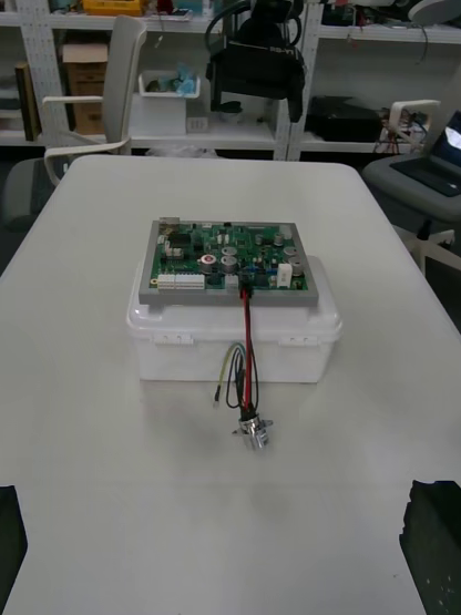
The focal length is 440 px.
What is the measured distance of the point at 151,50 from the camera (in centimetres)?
266.0

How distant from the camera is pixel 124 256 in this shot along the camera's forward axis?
0.784 m

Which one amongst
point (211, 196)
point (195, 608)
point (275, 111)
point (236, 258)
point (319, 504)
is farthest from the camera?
point (275, 111)

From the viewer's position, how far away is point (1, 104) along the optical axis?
2.563 metres

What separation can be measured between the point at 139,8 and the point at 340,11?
109.3cm

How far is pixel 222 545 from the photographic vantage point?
412 millimetres

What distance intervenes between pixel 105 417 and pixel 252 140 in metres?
2.665

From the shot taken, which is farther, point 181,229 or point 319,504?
point 181,229

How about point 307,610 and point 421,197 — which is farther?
point 421,197

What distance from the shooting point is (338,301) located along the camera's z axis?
715 mm

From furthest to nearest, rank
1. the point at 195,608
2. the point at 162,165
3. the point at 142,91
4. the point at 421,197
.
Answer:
1. the point at 142,91
2. the point at 421,197
3. the point at 162,165
4. the point at 195,608

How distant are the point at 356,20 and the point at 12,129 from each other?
83.48 inches

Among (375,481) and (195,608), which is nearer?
(195,608)

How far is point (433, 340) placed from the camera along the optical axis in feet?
2.145

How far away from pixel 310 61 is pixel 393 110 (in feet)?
3.151

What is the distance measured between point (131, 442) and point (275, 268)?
10.16 inches

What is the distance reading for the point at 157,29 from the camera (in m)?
2.308

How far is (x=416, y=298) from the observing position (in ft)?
2.406

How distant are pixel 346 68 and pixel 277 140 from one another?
66.6 cm

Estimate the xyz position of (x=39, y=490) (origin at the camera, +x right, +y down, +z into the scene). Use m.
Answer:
(-0.196, 0.188, 0.443)

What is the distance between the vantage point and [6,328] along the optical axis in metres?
0.623

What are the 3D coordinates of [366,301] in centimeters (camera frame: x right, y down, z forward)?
(22.4, -0.9, 72.0)

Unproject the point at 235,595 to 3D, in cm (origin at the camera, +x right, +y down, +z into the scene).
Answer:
(0.4, 25.3, 38.0)
